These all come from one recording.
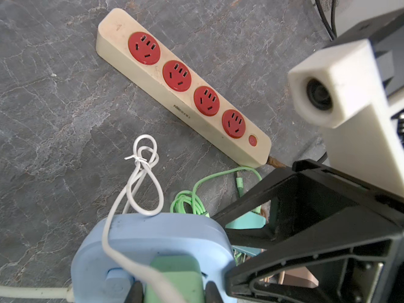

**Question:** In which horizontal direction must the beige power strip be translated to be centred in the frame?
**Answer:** right

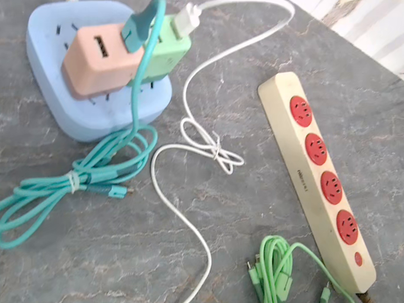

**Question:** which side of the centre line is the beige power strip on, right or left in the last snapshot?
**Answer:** right

